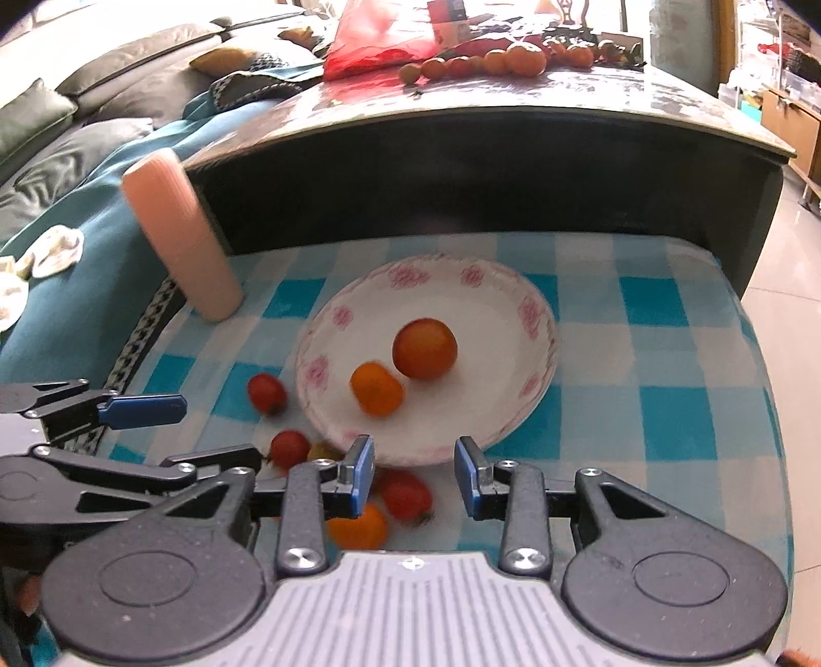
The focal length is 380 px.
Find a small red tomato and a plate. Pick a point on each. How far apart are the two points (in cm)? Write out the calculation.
Small red tomato: pixel (266, 392), depth ≈ 27.4 cm
Plate: pixel (500, 320), depth ≈ 28.2 cm
Gap in the image plane ≈ 18.5 cm
Depth gap = 28.2 - 27.4 = 0.8 cm
Distance = √(gap in the image plane² + depth gap²) = √(18.5² + 0.8²) = 18.5 cm
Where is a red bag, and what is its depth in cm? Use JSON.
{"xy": [377, 33], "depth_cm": 53.0}
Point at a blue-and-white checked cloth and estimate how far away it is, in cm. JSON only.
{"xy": [660, 397], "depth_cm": 22.4}
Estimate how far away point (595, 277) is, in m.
0.303
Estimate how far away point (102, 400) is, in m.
0.151
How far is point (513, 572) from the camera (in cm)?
5.6
